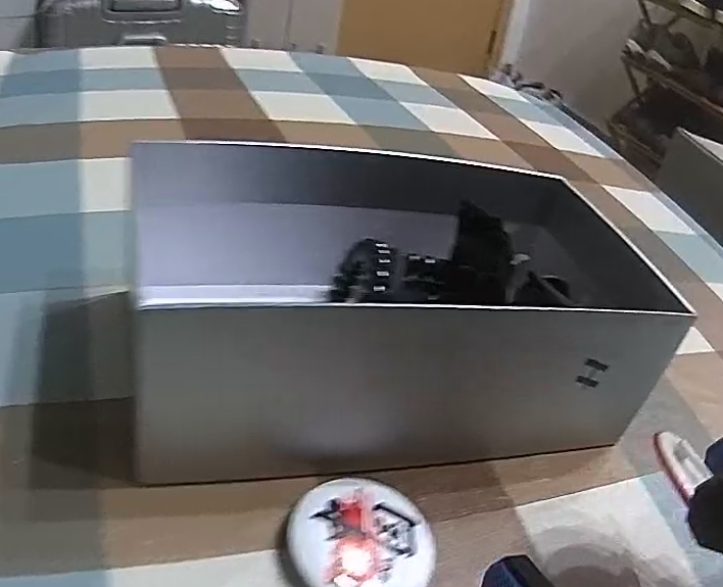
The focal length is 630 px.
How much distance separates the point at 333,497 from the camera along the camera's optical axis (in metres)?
0.170

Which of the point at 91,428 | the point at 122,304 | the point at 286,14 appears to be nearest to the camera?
the point at 91,428

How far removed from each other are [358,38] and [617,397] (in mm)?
2279

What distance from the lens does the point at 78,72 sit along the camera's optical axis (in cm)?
44.7

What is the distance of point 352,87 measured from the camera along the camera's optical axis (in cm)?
52.8

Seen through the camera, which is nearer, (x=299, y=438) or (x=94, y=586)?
(x=94, y=586)

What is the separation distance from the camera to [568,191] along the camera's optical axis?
262 millimetres

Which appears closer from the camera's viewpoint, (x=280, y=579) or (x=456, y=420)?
(x=280, y=579)

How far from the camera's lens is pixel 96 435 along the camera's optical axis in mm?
175

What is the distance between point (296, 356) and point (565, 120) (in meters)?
0.564

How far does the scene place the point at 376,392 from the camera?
169 mm

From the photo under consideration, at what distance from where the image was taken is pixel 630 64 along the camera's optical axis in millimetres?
1632

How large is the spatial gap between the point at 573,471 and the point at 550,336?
2.61 inches

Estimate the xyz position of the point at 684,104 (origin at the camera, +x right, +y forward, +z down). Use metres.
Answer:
(0.942, 1.575, -0.555)

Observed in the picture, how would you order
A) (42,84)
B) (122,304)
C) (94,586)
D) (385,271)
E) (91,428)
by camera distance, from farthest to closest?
1. (42,84)
2. (122,304)
3. (385,271)
4. (91,428)
5. (94,586)

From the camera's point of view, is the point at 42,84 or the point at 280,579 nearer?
the point at 280,579

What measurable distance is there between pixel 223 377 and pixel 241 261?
0.327 ft

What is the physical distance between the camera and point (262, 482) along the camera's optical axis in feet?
0.581

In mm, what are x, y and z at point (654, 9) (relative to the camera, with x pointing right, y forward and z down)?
(919, 1619, -865)

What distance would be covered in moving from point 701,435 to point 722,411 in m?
0.033

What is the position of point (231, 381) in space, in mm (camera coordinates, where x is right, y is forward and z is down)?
(-32, 151, 21)

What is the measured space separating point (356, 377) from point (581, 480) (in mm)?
104

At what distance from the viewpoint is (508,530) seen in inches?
7.28
